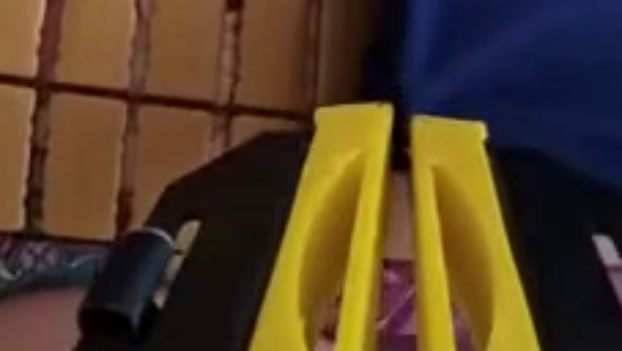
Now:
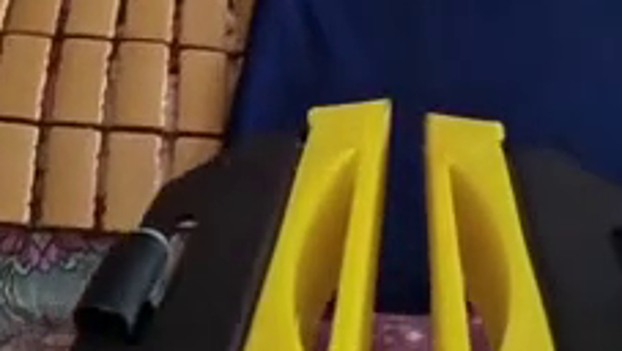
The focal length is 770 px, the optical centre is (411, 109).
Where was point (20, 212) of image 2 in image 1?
[10, 213]
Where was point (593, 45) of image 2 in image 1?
out of view
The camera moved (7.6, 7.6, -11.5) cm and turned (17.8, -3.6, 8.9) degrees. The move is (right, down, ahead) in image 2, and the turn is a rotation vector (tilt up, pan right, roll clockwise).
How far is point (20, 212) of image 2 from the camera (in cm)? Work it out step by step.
Match in image 1: (10, 213)
Lens distortion: too large to triangulate
Estimated depth ≈ 32.8 cm
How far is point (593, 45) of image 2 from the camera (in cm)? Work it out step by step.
Match in image 1: out of view, so can't triangulate
Estimated depth ≈ 47.6 cm
